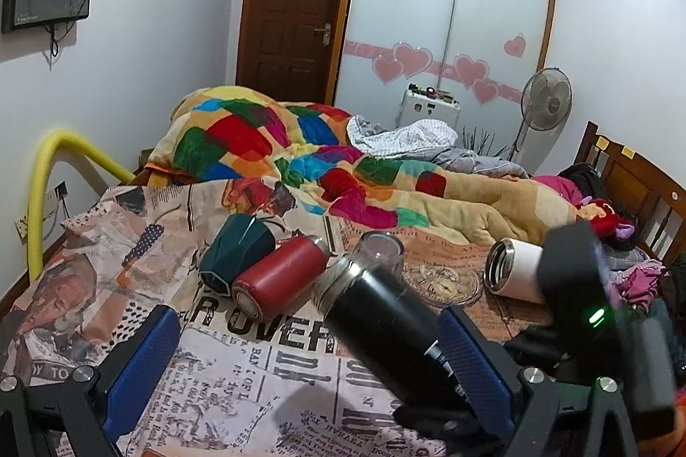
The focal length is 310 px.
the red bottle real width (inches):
2.2
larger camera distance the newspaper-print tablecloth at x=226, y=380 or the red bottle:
red bottle
